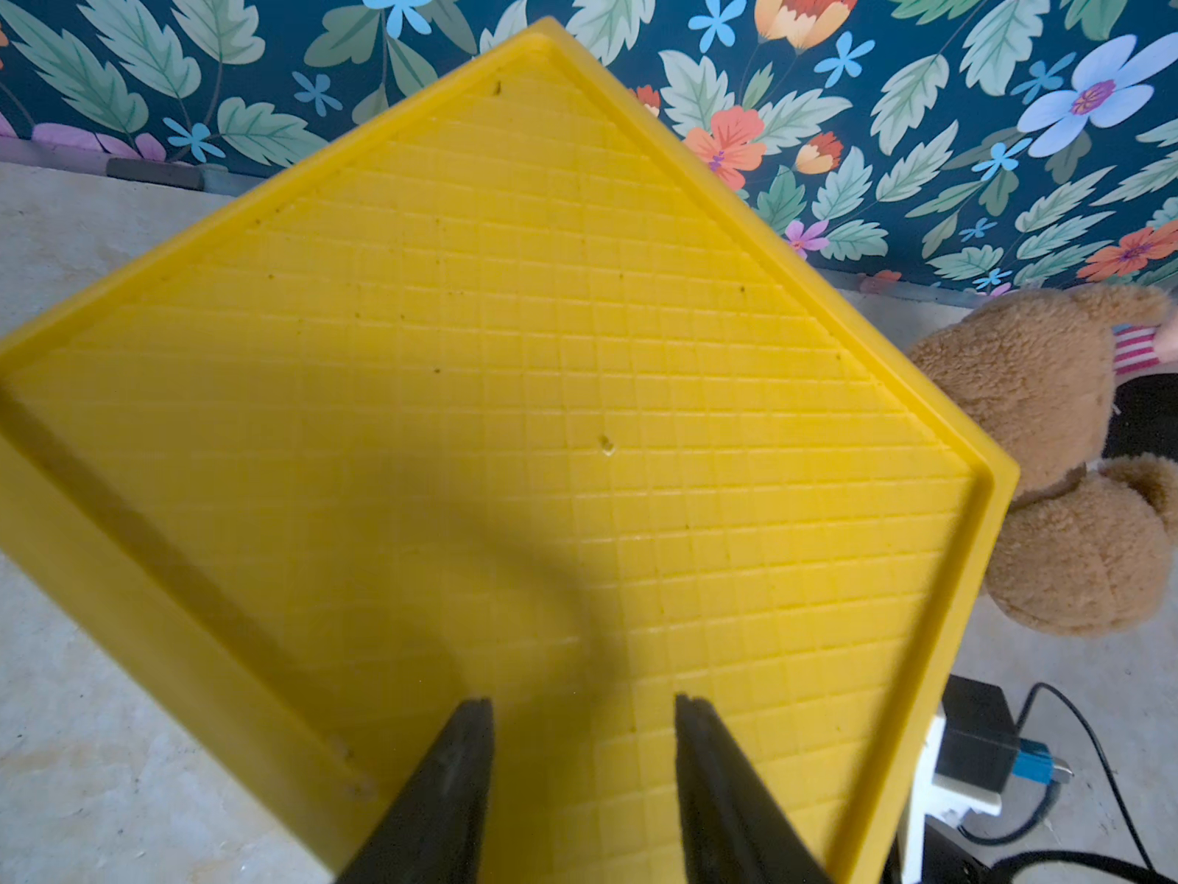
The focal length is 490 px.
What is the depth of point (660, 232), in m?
0.15
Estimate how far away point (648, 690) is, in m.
0.11
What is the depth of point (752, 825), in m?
0.06
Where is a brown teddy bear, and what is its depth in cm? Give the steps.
Position in the image: (1097, 523)
Edge pixels: (1037, 291), (1078, 635)
Size in pixels = sqrt((1078 - 1037)^2 + (635 - 291)^2) = 346 px
Physical size ≈ 22.9 cm
Distance from the camera = focal length * physical size / size in pixels = 490 * 22.9 / 346 = 32.4 cm
